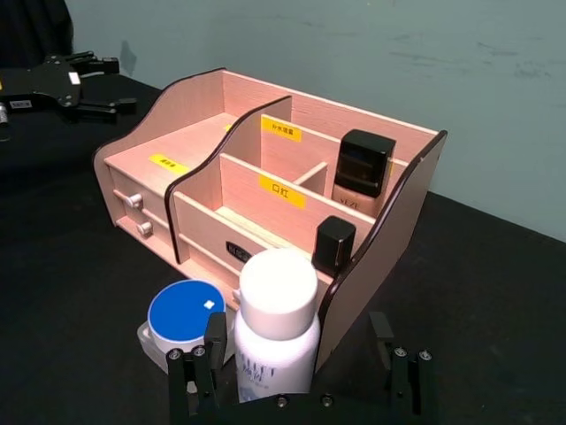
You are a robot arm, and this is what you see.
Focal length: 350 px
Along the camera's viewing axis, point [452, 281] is 34 cm out.
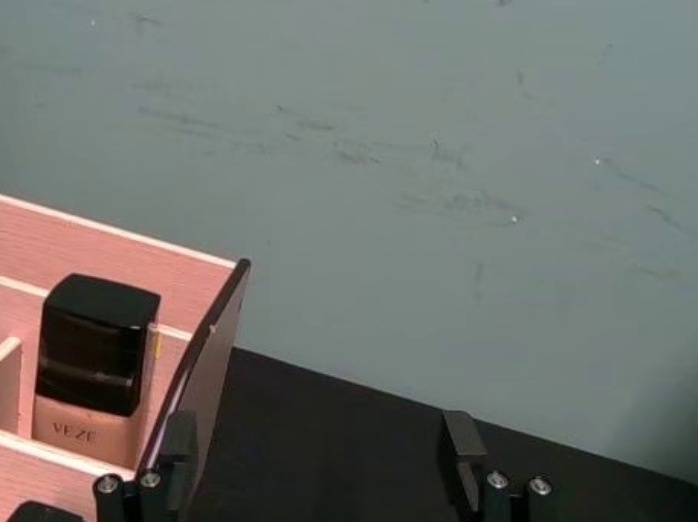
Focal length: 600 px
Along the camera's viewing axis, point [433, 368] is 47 cm out.
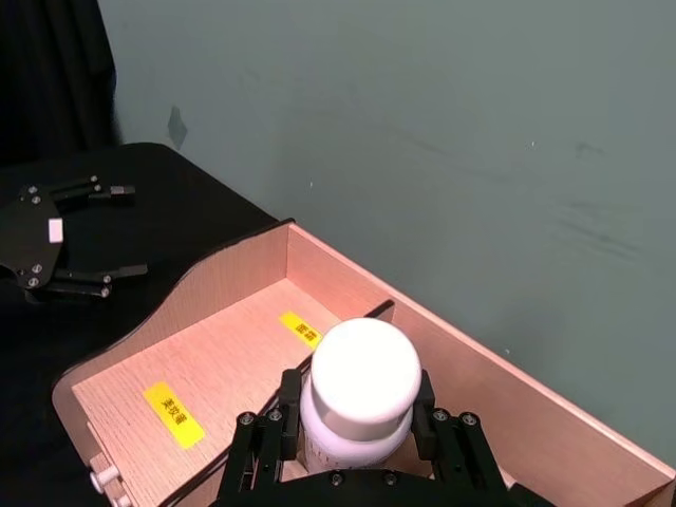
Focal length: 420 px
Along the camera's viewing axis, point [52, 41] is 73 cm out.
